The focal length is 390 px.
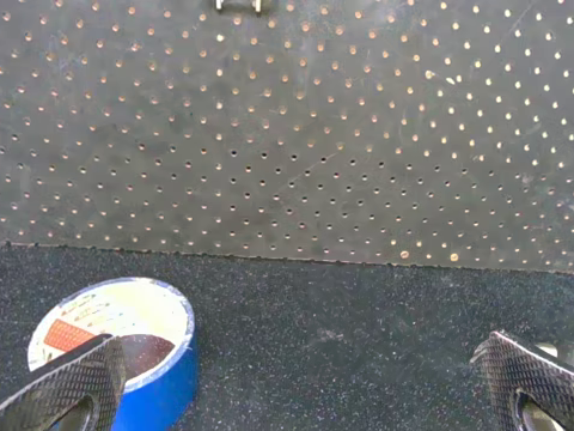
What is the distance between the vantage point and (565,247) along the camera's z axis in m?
0.360

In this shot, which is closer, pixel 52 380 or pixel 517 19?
pixel 52 380

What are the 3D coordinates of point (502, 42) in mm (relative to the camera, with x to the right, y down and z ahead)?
(159, -127, 279)

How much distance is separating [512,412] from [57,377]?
9.7 cm

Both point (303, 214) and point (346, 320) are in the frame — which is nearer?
point (346, 320)

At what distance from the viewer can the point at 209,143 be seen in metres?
0.328

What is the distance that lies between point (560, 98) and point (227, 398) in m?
0.330

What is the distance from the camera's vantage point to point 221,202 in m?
0.353

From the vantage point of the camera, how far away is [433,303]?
1.099 ft

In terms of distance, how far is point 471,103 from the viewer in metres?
0.301

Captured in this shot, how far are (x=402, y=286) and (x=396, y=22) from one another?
0.718ft

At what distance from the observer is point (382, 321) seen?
31.5 centimetres

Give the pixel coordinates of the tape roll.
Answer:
[122, 335]

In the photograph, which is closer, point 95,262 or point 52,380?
point 52,380

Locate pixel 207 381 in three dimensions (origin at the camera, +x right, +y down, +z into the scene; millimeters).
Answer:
(-52, 110, 260)

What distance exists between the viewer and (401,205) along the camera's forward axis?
1.133 feet

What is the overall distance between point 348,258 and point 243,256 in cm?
10.1

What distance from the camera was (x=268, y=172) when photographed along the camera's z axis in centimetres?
33.7
